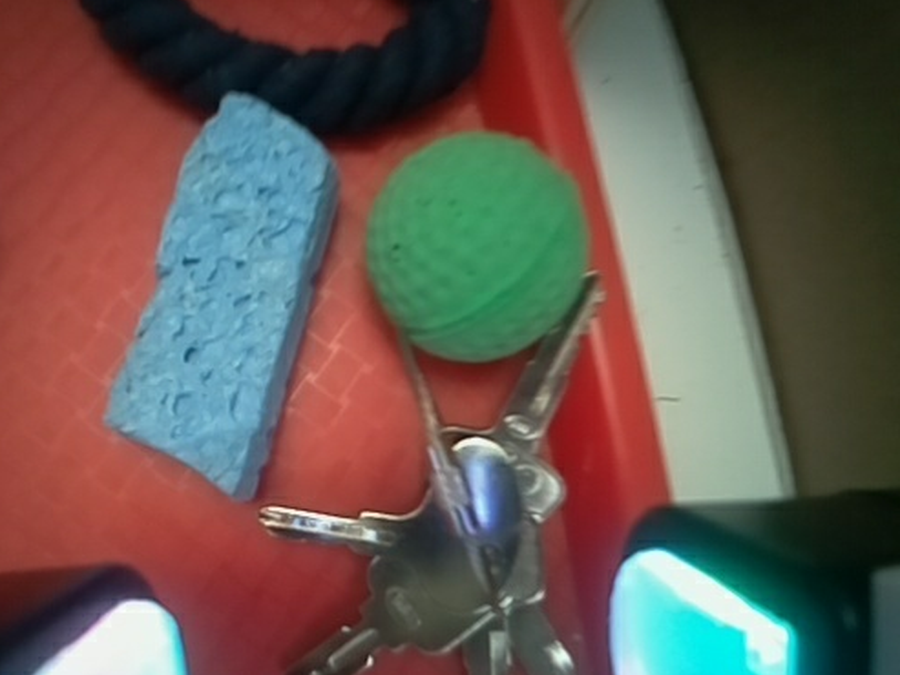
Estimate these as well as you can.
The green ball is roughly 38 mm across.
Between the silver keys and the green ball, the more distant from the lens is the silver keys.
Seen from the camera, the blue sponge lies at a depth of 104 mm.
